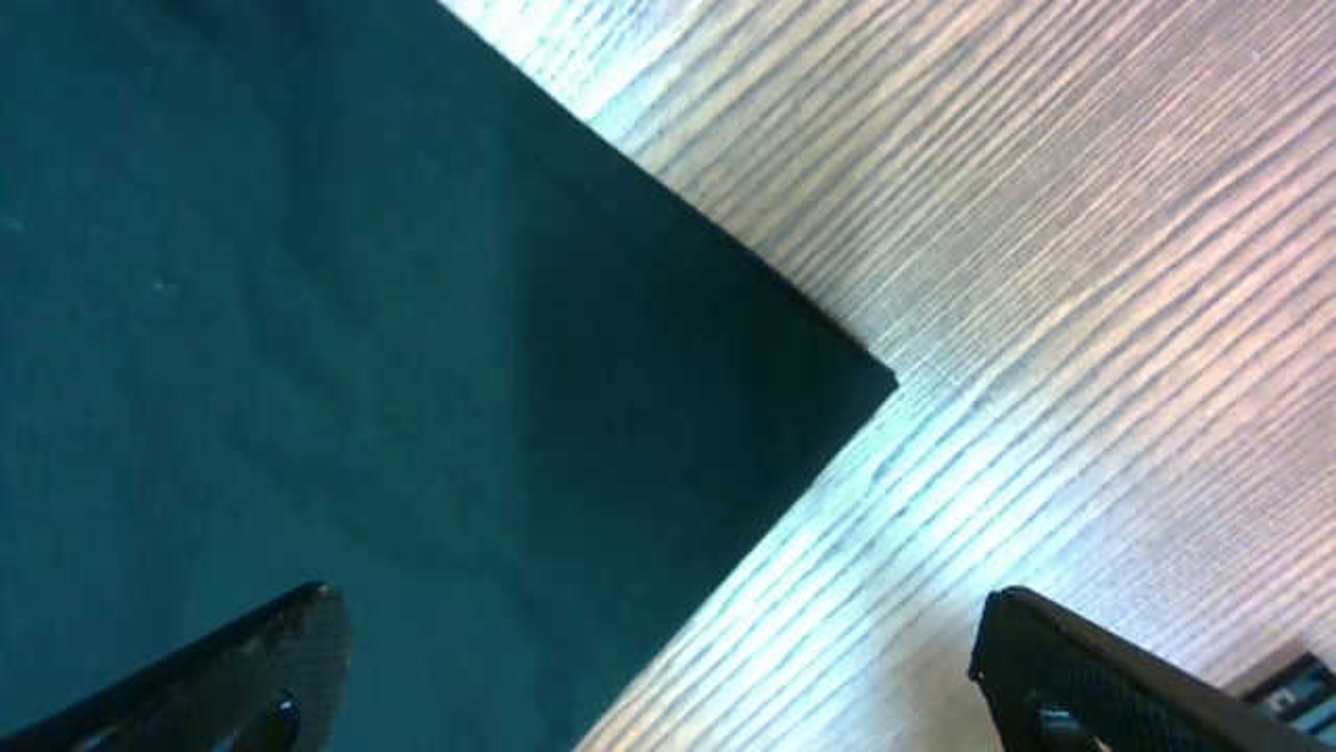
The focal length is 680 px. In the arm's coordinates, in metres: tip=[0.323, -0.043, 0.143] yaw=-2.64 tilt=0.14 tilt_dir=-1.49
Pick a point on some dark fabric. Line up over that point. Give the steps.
Dark fabric: pixel (406, 368)
Where the gripper would land: (640, 344)
Error right in the image ≈ -0.083 m
Error up in the image ≈ -0.008 m
Image right, in the arm's axes = (cos(yaw), sin(yaw)) = (cos(-2.64), sin(-2.64)) = (-0.877, -0.481)
Image up, in the arm's axes = (-sin(yaw), cos(yaw)) = (0.481, -0.877)
Move = error right * image right + error up * image up = -0.083 * (-0.877, -0.481) + (-0.008) * (0.481, -0.877) = (0.069, 0.047) m
Goal = tip + move = (0.323, -0.043) + (0.069, 0.047) = (0.392, 0.004) m
Distance to move = sqrt(0.069^2 + 0.047^2) = 0.083 m
Already lined up (within 0.02 m)? 0.083 >= 0.02, so no
